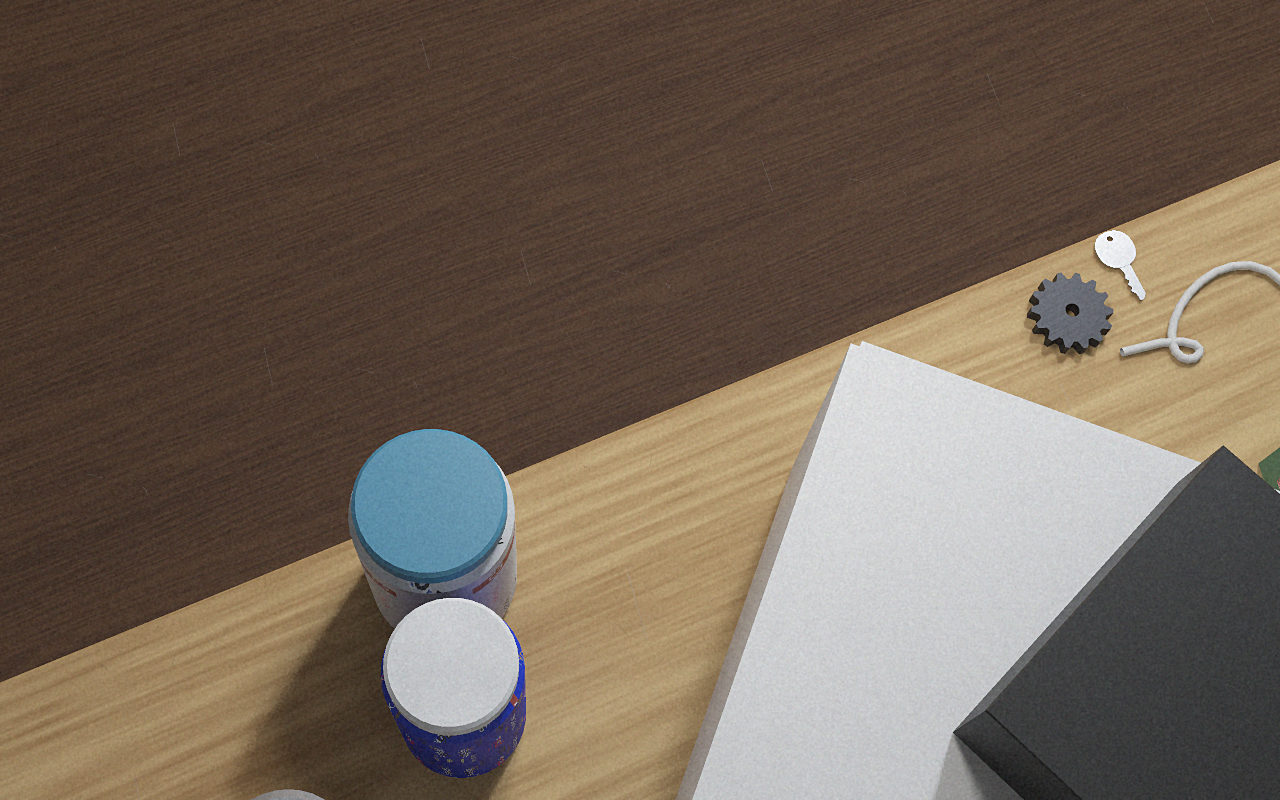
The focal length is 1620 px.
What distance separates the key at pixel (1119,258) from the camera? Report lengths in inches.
40.2 inches

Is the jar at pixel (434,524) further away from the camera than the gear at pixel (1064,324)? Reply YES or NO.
NO

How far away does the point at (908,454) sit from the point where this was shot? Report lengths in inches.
30.2 inches

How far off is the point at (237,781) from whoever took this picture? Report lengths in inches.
34.6 inches

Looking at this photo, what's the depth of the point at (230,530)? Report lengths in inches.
69.2 inches

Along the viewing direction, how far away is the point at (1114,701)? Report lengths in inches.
26.5 inches

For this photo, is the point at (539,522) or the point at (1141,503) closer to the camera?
The point at (1141,503)

